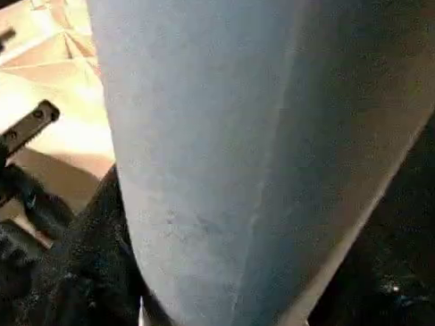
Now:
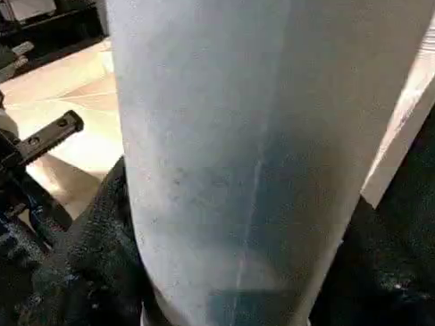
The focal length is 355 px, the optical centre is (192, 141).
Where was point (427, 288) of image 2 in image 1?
on the gripper
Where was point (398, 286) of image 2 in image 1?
on the gripper
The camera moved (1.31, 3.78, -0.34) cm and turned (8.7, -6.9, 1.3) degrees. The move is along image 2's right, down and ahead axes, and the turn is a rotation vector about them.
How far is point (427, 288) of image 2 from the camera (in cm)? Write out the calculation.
Match in image 1: it moves with the camera, so can't triangulate
Estimated depth: about 6.5 cm
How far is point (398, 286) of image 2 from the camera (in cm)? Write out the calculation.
Match in image 1: it moves with the camera, so can't triangulate
Estimated depth: about 6.6 cm
